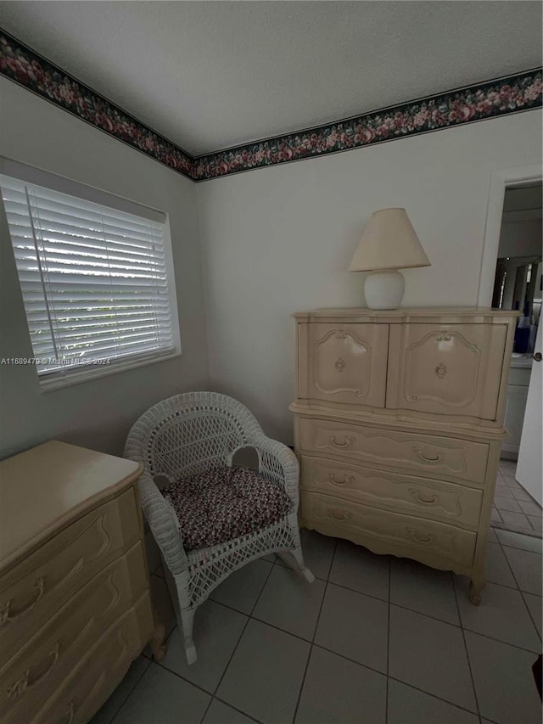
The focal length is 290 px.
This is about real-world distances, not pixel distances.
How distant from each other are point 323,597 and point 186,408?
1174 mm

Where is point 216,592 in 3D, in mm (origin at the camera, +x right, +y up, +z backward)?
(-276, -1158, -1481)

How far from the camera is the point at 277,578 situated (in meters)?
1.54

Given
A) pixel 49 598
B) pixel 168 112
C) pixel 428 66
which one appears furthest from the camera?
pixel 168 112

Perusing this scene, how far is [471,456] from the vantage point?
128 cm

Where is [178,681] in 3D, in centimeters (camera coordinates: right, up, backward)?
(-35, -122, -112)

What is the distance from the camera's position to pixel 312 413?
4.95 feet

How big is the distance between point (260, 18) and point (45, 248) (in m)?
1.15

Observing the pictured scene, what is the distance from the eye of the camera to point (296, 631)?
1.28 m

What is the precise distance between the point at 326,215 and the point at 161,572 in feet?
7.24

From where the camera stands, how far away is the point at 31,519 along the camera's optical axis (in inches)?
31.0

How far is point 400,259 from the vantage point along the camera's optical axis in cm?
133

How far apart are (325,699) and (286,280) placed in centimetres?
193

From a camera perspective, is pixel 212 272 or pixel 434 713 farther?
pixel 212 272

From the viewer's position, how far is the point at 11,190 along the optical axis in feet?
3.66

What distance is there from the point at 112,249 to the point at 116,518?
1242 millimetres

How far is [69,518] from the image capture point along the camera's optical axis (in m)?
0.81

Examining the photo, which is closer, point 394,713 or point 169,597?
point 394,713

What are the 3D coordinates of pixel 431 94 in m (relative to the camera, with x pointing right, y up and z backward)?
(0.77, 1.28, -1.41)

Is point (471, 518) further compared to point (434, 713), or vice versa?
point (471, 518)

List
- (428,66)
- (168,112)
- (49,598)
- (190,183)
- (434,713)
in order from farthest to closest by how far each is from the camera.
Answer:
(190,183) → (168,112) → (428,66) → (434,713) → (49,598)

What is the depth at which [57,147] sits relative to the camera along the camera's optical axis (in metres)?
1.22

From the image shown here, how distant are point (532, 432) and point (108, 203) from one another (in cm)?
289
